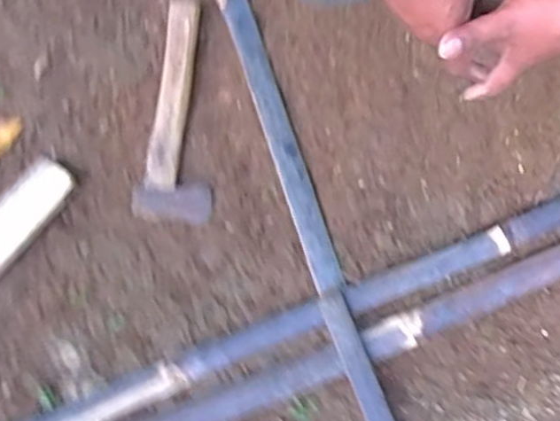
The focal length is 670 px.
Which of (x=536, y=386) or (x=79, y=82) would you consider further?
(x=79, y=82)

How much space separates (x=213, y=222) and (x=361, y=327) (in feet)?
0.718

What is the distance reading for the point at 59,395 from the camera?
860 mm

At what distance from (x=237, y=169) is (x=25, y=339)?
31.8 centimetres

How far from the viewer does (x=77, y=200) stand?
0.863 meters

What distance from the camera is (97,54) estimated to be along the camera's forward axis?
2.884ft

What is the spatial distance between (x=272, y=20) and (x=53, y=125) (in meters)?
0.301

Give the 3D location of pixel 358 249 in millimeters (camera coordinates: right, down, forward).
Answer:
(97, 46, 818)

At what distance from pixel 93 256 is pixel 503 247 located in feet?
1.614

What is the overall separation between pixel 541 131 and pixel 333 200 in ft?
0.902

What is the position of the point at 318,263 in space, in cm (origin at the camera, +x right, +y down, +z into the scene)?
(4.8, 6.2, 81.2)

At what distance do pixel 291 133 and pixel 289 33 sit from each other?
13.3cm

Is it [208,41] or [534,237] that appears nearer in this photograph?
[534,237]

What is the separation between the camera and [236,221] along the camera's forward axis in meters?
0.843

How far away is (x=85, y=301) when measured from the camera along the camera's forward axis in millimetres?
863

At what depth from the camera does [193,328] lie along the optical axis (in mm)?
831

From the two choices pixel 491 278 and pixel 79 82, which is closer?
pixel 491 278

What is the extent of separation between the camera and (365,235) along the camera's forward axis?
2.692ft

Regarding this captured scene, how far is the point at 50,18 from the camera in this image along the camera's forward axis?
0.903 m

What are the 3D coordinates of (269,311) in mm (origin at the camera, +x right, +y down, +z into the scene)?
(-8, 117, 823)

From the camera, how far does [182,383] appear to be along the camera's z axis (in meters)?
0.820
